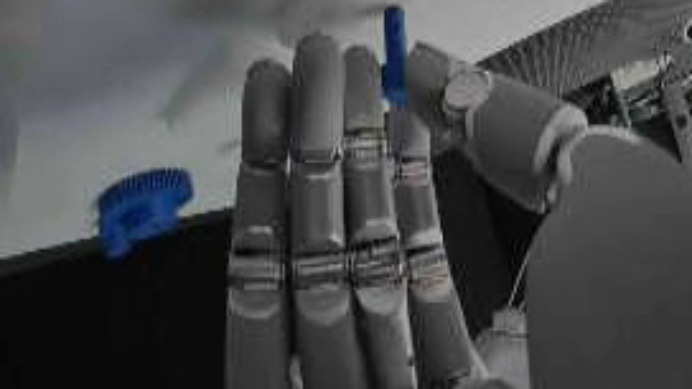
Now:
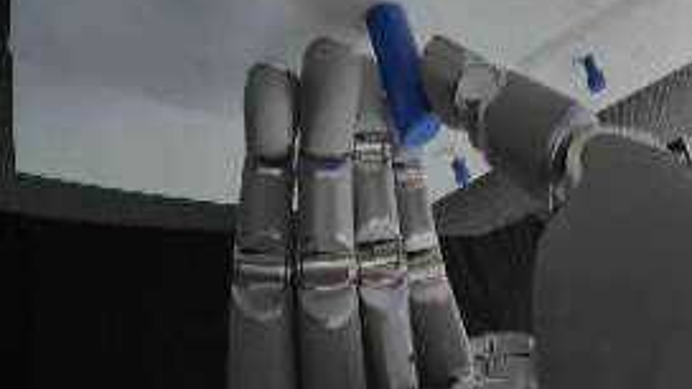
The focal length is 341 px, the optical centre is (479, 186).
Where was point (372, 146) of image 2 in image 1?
moved
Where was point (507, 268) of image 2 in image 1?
hidden
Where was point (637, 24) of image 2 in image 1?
out of view
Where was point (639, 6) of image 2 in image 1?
out of view
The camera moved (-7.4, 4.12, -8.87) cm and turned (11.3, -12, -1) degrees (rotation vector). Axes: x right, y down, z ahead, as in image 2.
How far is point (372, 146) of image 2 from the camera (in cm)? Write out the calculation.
In image 1: it moved, so can't triangulate
Depth by eye ≈ 10.4 cm
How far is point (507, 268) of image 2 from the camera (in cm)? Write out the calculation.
In image 1: hidden, so can't triangulate
Depth by eye ≈ 179.8 cm
